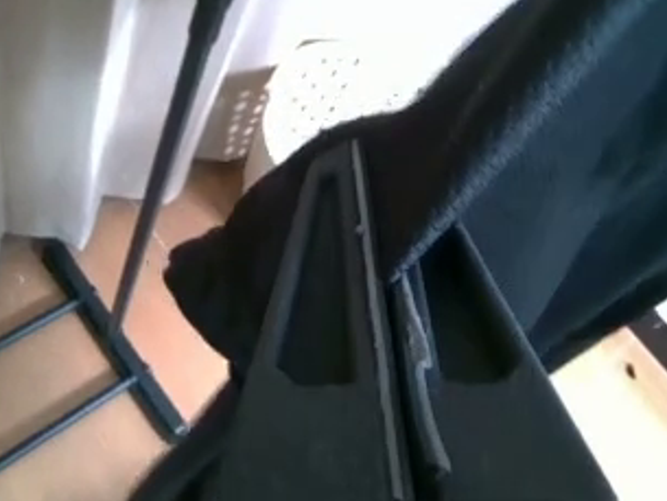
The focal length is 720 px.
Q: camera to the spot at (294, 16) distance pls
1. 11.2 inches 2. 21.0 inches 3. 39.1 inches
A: 3.
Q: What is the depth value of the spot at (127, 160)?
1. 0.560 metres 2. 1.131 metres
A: 2.
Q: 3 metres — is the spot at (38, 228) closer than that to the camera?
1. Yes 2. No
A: 1.
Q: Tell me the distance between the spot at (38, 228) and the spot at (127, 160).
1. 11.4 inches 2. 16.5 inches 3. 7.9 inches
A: 3.
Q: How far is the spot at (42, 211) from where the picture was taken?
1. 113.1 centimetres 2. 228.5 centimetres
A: 1.
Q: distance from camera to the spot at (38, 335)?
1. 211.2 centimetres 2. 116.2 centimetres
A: 2.
